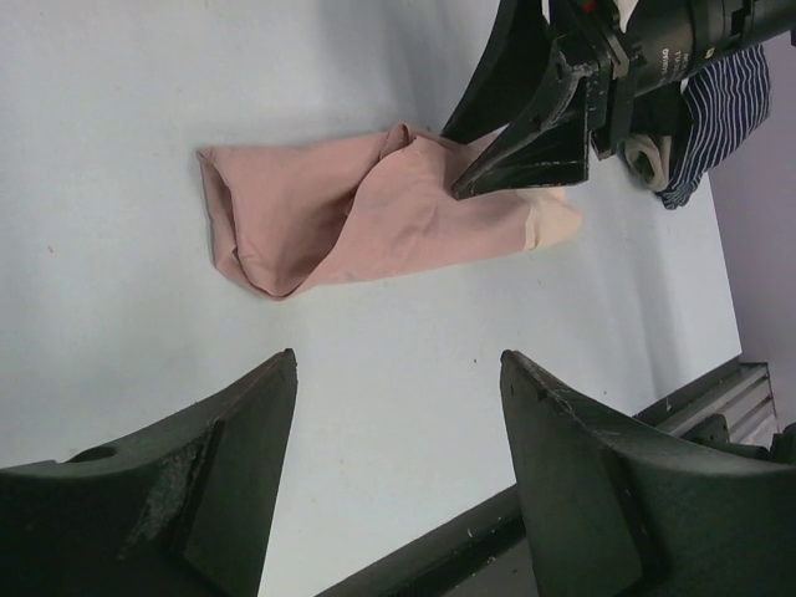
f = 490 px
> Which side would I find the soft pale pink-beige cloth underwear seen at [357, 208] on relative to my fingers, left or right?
Left
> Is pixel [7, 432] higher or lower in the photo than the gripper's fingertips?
Lower
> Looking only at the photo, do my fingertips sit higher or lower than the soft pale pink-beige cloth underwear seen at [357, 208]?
Lower
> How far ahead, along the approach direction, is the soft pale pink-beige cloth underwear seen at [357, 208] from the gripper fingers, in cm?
Roughly 11.8 centimetres
